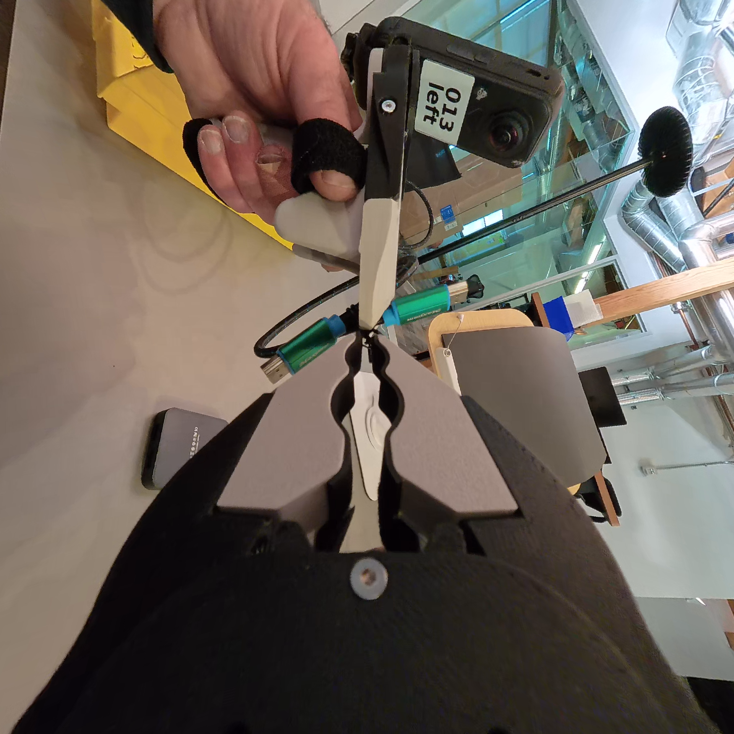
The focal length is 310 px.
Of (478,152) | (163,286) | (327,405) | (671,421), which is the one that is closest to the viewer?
(327,405)

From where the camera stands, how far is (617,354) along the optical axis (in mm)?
3467

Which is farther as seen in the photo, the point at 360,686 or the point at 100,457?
the point at 100,457

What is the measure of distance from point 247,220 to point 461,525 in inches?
17.79

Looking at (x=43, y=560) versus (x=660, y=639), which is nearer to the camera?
(x=43, y=560)

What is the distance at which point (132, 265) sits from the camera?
26.3 centimetres

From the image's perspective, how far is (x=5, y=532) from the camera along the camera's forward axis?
0.16 meters

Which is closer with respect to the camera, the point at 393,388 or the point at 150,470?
the point at 393,388

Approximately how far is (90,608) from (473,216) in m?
4.39

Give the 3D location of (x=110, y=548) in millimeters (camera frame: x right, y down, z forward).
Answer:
(-165, 117, 198)

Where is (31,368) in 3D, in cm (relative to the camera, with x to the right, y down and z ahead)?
(-20.6, 0.1, 18.9)

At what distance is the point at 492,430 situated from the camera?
0.08m

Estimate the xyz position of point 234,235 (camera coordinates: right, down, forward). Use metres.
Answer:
(-0.167, -0.166, 0.387)

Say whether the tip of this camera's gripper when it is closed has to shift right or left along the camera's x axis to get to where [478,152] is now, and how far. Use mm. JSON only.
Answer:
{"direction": "right", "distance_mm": 71}

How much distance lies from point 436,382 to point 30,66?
1.273 ft

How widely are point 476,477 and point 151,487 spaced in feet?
0.80

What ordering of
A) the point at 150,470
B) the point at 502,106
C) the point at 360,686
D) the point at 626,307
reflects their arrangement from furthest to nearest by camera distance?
the point at 626,307 > the point at 150,470 > the point at 502,106 > the point at 360,686

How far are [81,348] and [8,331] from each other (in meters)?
0.04

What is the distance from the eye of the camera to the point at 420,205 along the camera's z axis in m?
3.77

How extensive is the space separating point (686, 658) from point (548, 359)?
5846 millimetres

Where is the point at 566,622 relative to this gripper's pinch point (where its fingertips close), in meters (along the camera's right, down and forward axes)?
(0.029, 0.052, -0.107)

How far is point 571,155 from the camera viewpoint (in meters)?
4.28

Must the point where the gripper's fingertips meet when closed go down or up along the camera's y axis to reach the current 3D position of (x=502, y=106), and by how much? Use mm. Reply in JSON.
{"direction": "up", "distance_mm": 128}

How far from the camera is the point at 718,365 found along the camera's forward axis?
283.6 cm

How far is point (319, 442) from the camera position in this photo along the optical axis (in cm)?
7.9

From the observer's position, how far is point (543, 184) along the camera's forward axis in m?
3.87

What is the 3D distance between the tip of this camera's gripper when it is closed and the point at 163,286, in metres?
0.24
